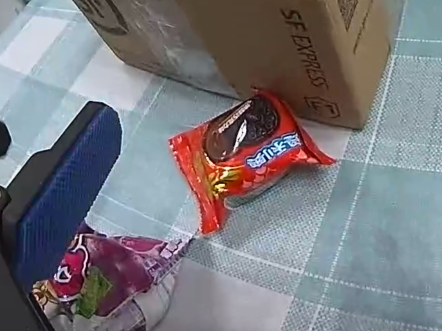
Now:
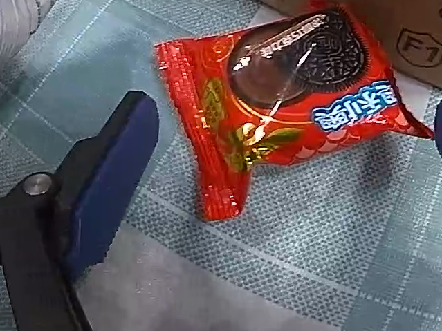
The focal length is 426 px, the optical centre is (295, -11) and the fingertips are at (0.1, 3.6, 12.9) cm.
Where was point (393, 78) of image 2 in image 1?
[300, 130]
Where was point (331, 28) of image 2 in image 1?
[255, 108]
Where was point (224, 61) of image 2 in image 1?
[202, 140]
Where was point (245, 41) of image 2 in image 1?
[211, 126]
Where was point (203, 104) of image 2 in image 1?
[196, 169]
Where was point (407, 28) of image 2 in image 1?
[306, 96]
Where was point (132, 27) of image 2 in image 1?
[158, 132]
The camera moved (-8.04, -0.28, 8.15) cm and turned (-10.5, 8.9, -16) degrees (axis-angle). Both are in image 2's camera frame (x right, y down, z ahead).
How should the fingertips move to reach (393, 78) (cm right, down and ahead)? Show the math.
Match in image 1: (300, 130)
Lens distortion: small
Corrected for the turn = (300, 130) rotated by (10.5, -8.9, 16) degrees = (208, 37)
Disparity in x = 208 - 393 = -185 px
Pixels from centre = 208 - 295 = -87 px
Depth = (focal length × move right - pixels from centre × move ahead) / disparity = (426 × (-8.04) - (-87) × 8.15) / (-185) = (-3425.04 - (-709.05)) / (-185) = -2715.99 / (-185) = 14.7 cm
Right of the camera ≈ 3.5 cm
Down from the camera ≈ 3.2 cm
From the fingertips = (right, down, depth) - fingertips = (3.5, 3.2, 14.7) - (0.1, 3.6, 12.9) = (3.4, -0.4, 1.8) cm
Is that point where the fingertips would close? no
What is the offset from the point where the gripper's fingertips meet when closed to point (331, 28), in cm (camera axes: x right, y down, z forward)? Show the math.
Match in image 1: (255, 108)
Lens distortion: small
Corrected for the turn = (255, 108) rotated by (10.5, -8.9, 16) degrees = (169, 6)
Disparity in x = 169 - 331 = -162 px
Pixels from centre = 169 - 295 = -126 px
Depth = (focal length × move right - pixels from centre × move ahead) / disparity = (426 × (-8.04) - (-126) × 8.15) / (-162) = (-3425.04 - (-1026.9)) / (-162) = -2398.14 / (-162) = 14.8 cm
Right of the camera = (x - centre x) × depth / focal length = (331 - 295) × 14.8 / 426 = 1.3 cm
Down from the camera = (y - centre y) × depth / focal length = (28 - (-11)) × 14.8 / 426 = 1.4 cm
From the fingertips = (right, down, depth) - fingertips = (1.3, 1.4, 14.8) - (0.1, 3.6, 12.9) = (1.2, -2.2, 1.9) cm
Is that point where the fingertips would close? no
